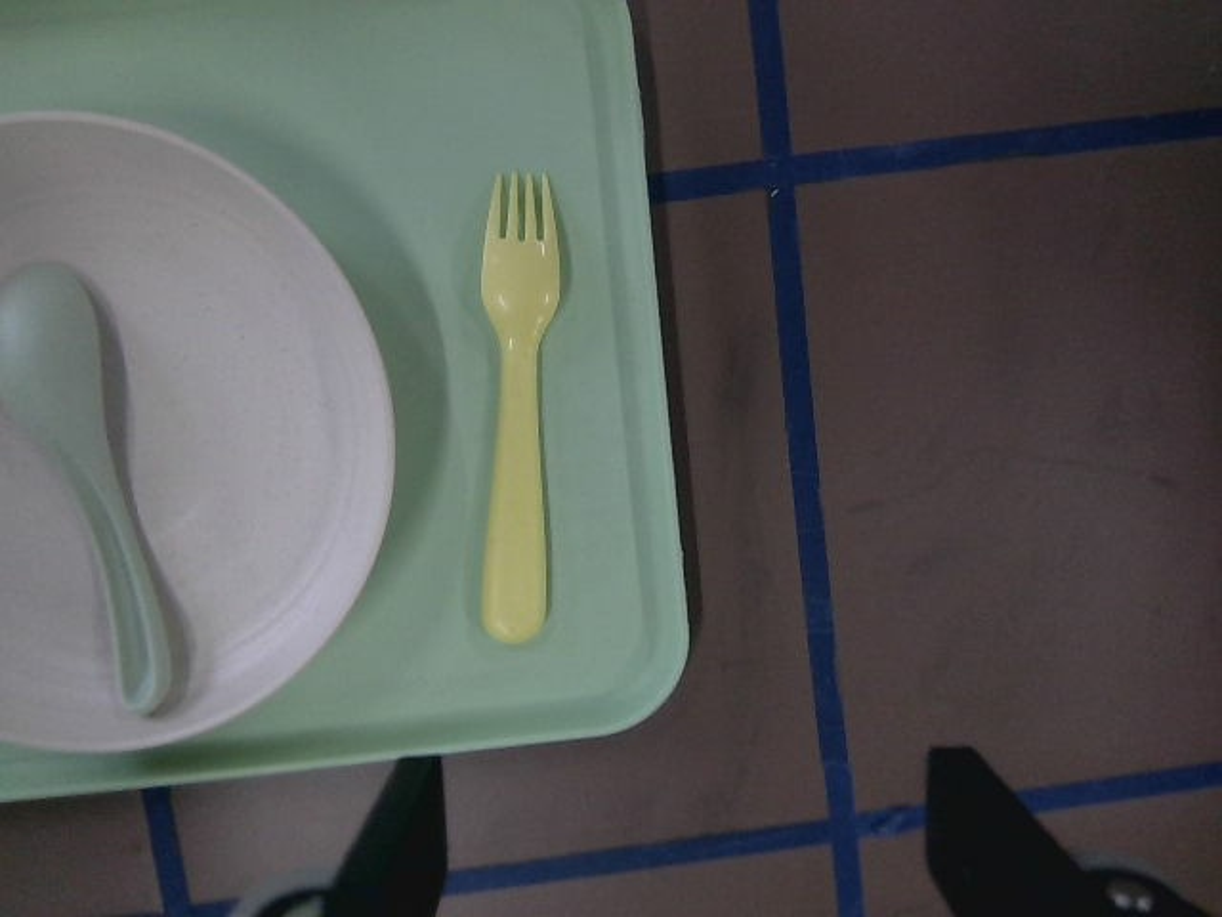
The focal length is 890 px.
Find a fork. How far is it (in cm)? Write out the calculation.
Pixel: (520, 411)
Edge pixels: (522, 174), (522, 642)
Size in pixels = 642 - 174 = 468 px
True size ≈ 15.9 cm
Depth = focal length × true size / size in pixels = 890 × 15.9 / 468 = 30.2 cm
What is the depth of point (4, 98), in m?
0.285
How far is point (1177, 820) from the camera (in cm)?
33.3
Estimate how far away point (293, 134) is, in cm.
29.1
